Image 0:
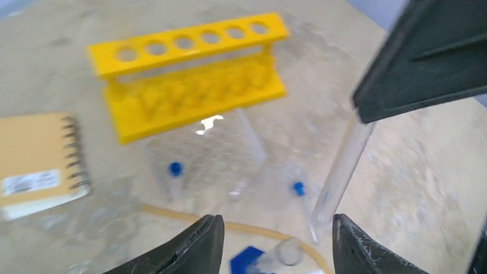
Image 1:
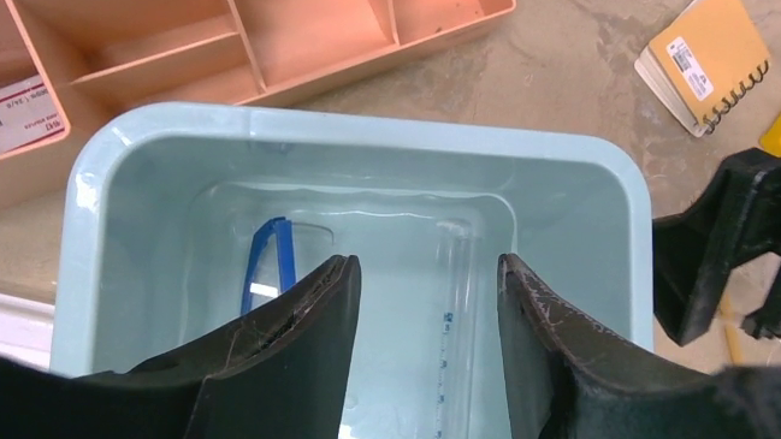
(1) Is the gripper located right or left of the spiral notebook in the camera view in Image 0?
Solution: Right.
